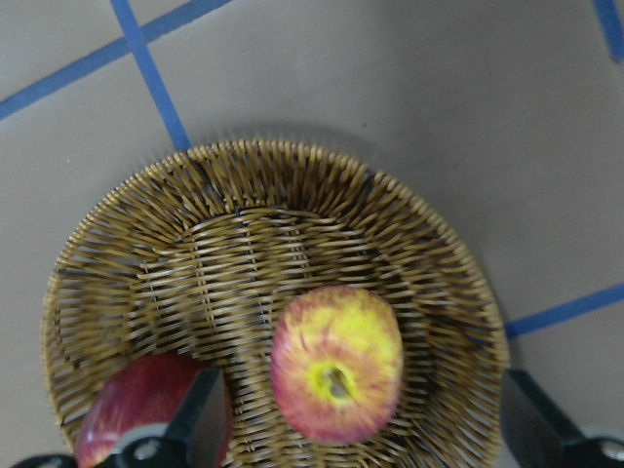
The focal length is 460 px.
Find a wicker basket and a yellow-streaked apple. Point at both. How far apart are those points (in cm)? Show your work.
Wicker basket: pixel (147, 244), depth ≈ 26.8 cm
Yellow-streaked apple: pixel (336, 363), depth ≈ 21.0 cm
Offset across the image ≈ 12.2 cm
Depth offset = 26.8 - 21.0 = 5.8 cm
Straight-line distance = sqrt(offset across the image^2 + depth offset^2) = sqrt(12.2^2 + 5.8^2) = 13.5 cm
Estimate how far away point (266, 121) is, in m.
0.254
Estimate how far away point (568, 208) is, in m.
0.248
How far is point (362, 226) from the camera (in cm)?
25.0
